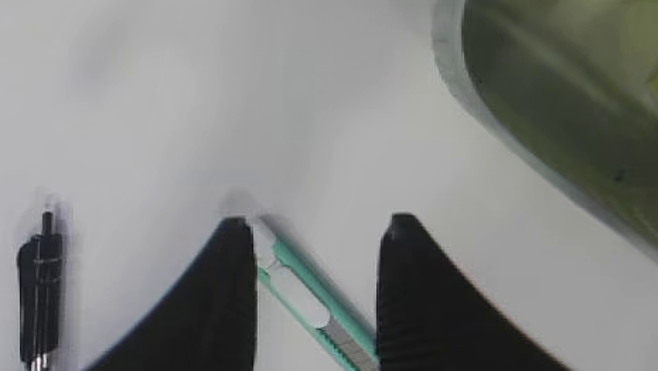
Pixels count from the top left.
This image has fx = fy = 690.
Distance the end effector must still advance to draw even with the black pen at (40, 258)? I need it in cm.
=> ~11.4 centimeters
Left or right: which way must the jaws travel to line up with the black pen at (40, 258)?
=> Left
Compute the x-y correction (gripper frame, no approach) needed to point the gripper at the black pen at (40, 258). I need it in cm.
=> Left: 9.9 centimeters, then down: 9.1 centimeters
